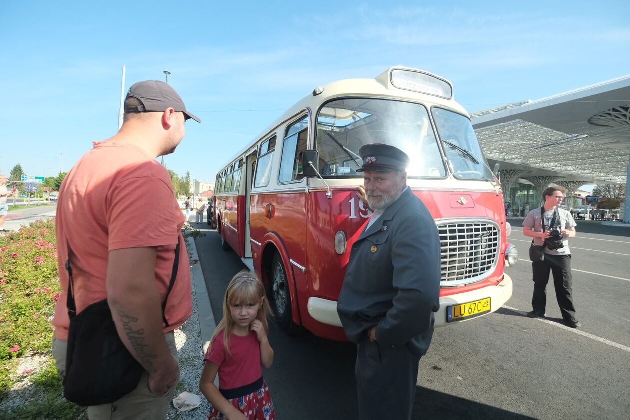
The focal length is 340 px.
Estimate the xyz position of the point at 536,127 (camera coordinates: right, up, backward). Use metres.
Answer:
(23.70, 8.79, -35.97)

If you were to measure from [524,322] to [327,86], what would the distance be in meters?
4.36

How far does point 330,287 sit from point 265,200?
227 centimetres

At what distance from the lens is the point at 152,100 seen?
152 centimetres

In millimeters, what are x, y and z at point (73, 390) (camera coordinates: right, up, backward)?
(-875, -652, -1218)

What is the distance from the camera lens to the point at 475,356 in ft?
12.7

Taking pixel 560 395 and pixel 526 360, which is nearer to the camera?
pixel 560 395

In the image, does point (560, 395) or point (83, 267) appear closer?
point (83, 267)

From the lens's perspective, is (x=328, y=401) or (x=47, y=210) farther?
(x=47, y=210)

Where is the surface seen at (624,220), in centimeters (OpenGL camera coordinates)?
(2764, -96, -3003)

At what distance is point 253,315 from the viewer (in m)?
2.31

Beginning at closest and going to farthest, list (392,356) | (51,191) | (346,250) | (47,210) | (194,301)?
(392,356) < (346,250) < (194,301) < (47,210) < (51,191)

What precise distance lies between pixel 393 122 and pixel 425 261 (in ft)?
7.09

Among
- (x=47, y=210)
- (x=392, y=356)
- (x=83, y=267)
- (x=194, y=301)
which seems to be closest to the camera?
(x=83, y=267)

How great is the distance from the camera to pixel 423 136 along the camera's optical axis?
11.9 feet

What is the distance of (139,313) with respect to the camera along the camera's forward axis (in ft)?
4.05

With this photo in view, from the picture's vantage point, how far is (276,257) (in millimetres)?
4402

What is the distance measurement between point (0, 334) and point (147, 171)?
139 inches

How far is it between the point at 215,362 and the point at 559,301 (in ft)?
16.4

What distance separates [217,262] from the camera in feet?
29.2

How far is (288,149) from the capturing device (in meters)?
4.38

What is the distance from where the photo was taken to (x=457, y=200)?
3273 millimetres

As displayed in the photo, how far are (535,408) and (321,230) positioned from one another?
244 centimetres
